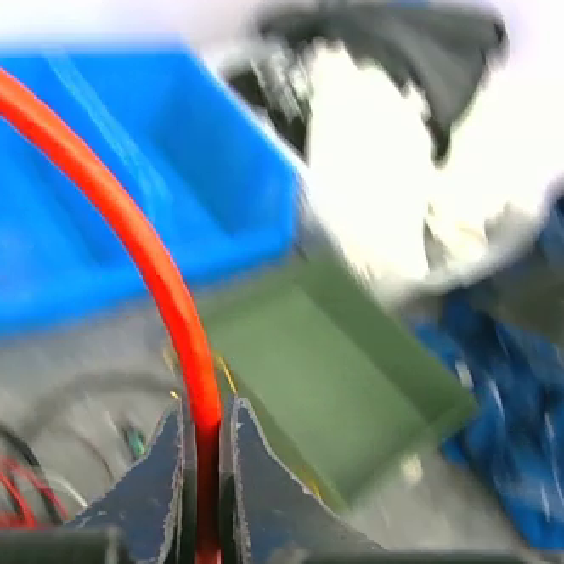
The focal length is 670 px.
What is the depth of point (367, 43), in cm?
71.2
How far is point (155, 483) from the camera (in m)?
0.095
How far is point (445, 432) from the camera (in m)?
0.597
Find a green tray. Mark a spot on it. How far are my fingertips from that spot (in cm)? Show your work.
Where the fingertips would meet: at (212, 414), depth ≈ 14.9 cm
Green tray: at (349, 396), depth ≈ 63.3 cm
Forward = object depth − fingertip depth = 63.3 − 14.9 = 48.4 cm
Right of the fingertips ≈ 12.4 cm
Down from the fingertips ≈ 4.3 cm
Straight-line distance = √(forward² + right² + down²) = √(48.4² + 12.4² + 4.3²) = 50.1 cm
